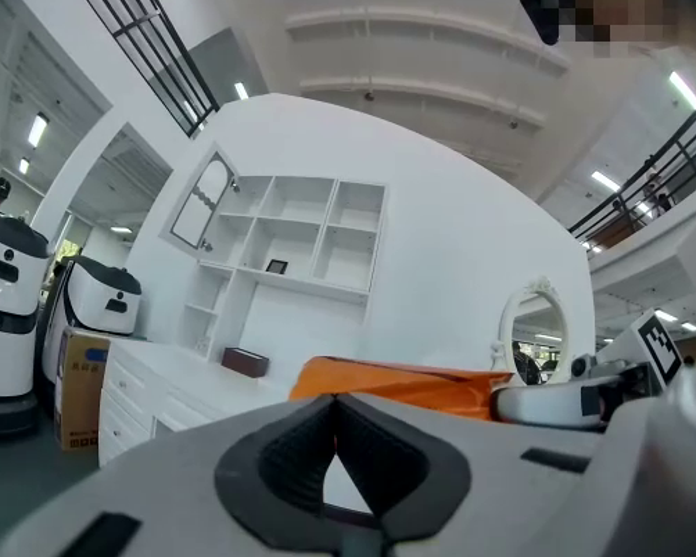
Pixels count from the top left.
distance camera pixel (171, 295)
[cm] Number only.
128.2
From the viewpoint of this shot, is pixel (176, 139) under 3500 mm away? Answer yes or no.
yes
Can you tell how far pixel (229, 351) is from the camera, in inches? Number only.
36.1
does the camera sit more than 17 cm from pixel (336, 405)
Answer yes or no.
no
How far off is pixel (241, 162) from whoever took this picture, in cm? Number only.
165.3
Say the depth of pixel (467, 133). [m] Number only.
3.859
